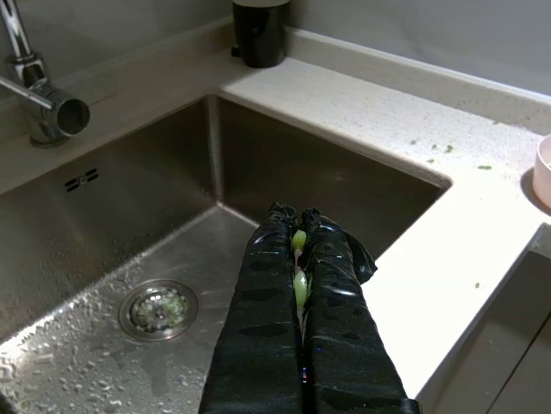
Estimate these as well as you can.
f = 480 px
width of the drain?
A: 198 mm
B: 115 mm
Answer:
B
